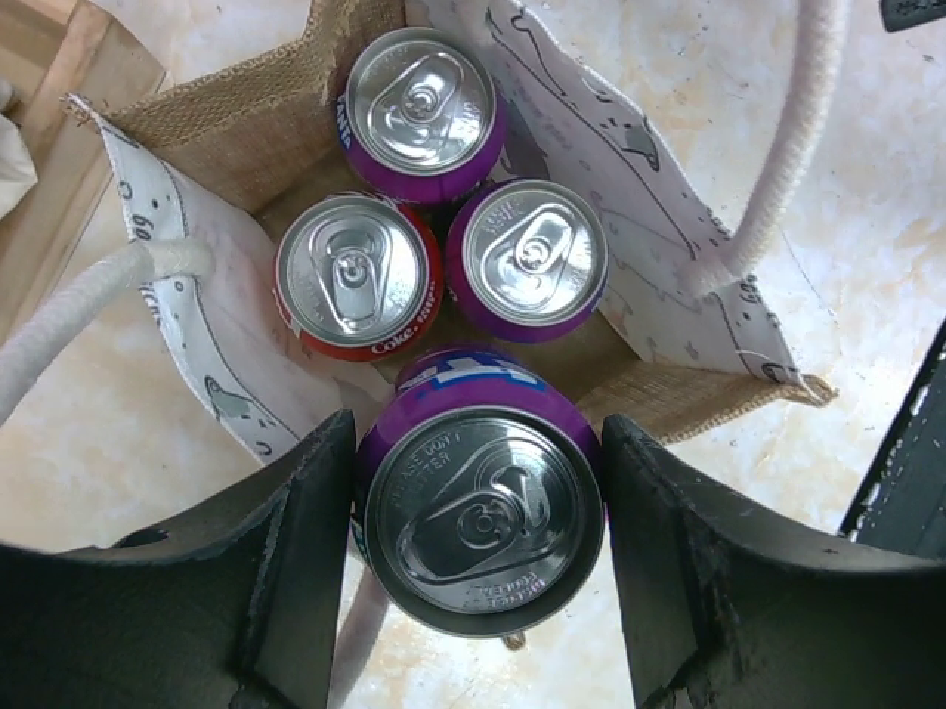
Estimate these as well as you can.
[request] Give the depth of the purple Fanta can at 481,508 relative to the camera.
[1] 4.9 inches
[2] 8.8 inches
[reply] [1]
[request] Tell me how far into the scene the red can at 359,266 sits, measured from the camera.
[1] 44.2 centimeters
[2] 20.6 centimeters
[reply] [2]
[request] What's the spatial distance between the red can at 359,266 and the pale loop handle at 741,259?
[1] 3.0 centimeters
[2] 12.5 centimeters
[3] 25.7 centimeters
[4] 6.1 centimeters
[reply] [2]
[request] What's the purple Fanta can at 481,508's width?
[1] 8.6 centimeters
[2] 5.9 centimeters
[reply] [2]
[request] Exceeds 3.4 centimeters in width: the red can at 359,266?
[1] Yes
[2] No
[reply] [1]
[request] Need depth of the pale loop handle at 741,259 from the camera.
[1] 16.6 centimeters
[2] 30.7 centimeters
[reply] [1]
